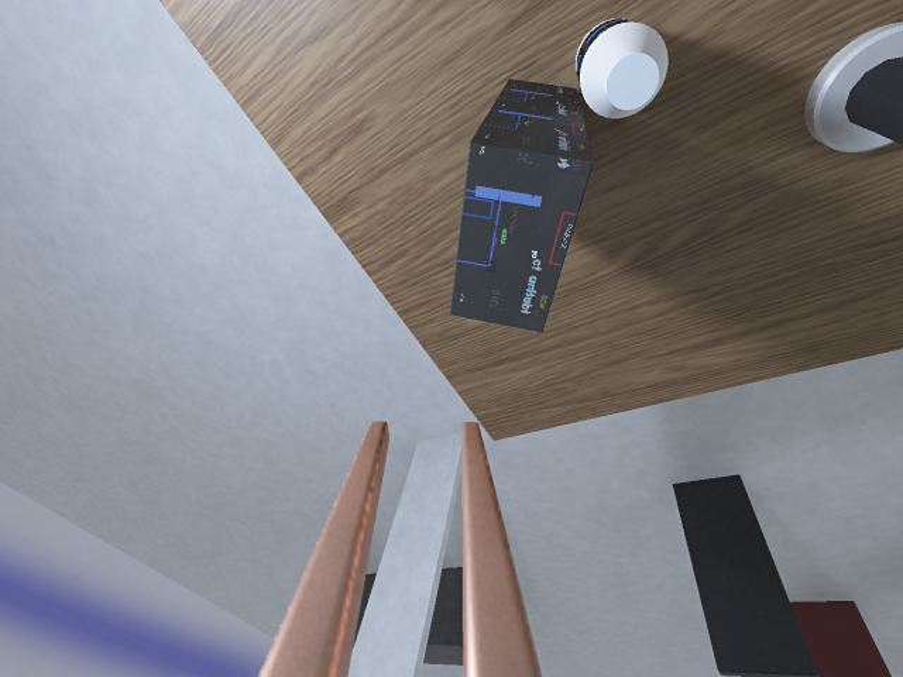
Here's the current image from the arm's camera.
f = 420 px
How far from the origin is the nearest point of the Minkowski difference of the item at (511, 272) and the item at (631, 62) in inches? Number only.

0.2

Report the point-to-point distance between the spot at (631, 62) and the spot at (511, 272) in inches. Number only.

5.7

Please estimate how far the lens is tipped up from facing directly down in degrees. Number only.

40

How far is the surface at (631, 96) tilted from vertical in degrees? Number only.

90

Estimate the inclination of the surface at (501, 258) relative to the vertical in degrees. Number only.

90

